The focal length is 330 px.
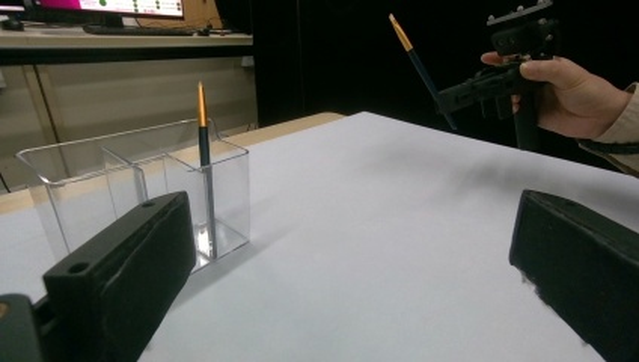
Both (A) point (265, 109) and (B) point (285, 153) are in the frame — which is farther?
(A) point (265, 109)

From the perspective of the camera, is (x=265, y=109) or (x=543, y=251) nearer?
(x=543, y=251)

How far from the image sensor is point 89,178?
0.564 feet

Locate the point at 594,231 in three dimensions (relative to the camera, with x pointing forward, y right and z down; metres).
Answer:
(0.064, 0.054, 0.010)

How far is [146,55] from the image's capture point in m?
1.039

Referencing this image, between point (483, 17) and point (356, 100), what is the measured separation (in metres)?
0.632

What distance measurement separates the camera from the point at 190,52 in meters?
1.157

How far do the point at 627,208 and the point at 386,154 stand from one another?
0.308 meters

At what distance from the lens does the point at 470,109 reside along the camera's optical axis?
4.037 feet

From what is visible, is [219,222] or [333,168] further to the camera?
[333,168]

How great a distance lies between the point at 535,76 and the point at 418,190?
17.5cm

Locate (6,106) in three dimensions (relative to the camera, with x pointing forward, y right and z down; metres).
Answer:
(1.094, -1.056, -0.251)

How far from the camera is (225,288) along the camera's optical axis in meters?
0.244

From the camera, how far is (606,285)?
61 millimetres

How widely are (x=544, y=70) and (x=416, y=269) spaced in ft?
0.823

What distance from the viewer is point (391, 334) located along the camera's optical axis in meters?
0.217

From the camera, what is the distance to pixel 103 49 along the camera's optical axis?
936 millimetres
